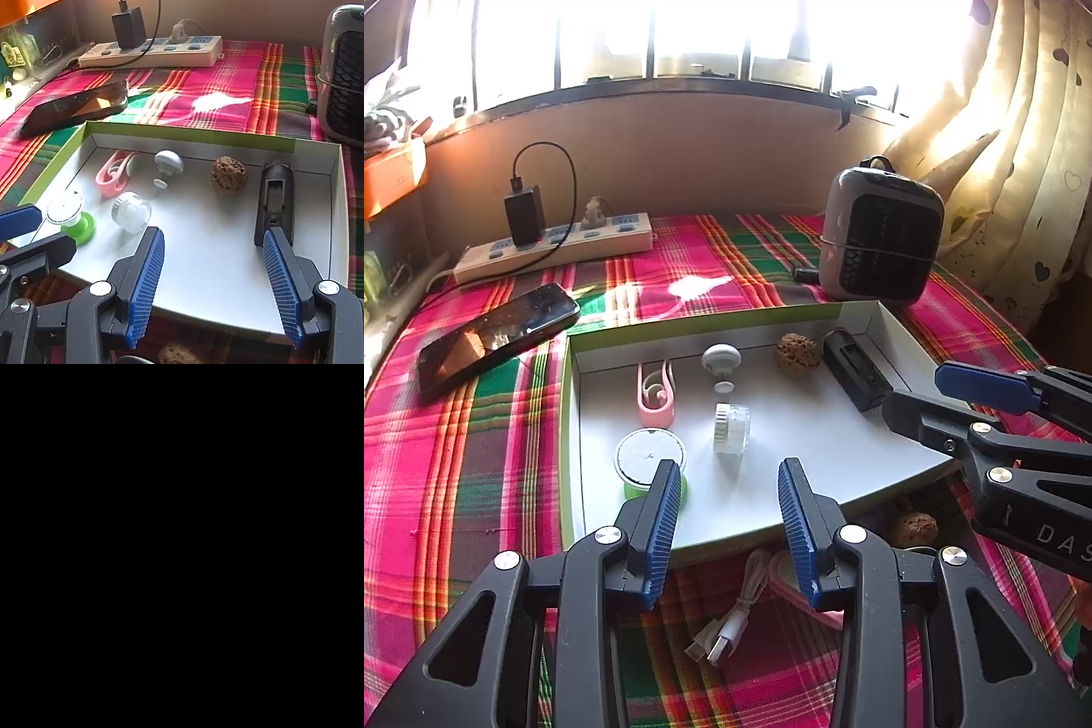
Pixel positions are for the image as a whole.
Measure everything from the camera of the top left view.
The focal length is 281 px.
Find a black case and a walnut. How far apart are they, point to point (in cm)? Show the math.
Black case: at (275, 200), depth ~ 19.2 cm
Walnut: at (229, 175), depth ~ 20.7 cm
Difference in the image plane ~ 3.6 cm
Depth difference = 20.7 - 19.2 = 1.5 cm
Distance = sqrt(difference in the image plane**2 + depth difference**2) = sqrt(3.6**2 + 1.5**2) = 3.9 cm
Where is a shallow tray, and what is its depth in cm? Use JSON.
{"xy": [339, 204], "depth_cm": 18.1}
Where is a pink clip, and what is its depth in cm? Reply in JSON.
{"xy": [113, 174], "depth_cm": 23.1}
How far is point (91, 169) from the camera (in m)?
0.261
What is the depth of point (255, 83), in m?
0.358
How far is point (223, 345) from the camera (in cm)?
14.3
